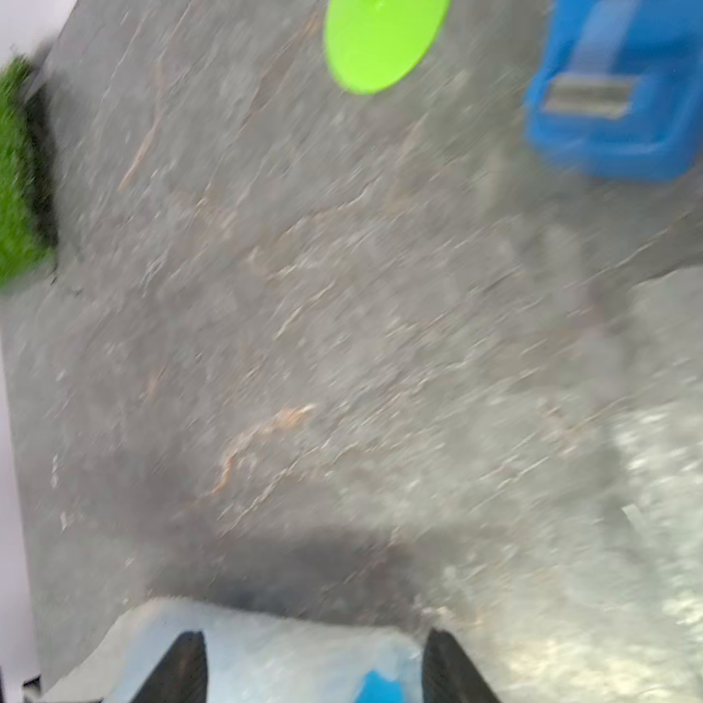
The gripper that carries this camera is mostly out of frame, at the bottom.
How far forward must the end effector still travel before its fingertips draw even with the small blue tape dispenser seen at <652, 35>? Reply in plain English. To be level with the small blue tape dispenser seen at <652, 35>, the gripper must still advance 109 mm.
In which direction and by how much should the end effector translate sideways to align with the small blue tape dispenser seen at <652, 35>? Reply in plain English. Centering the tool tip on the small blue tape dispenser seen at <652, 35> calls for a sideways translation of 100 mm right.
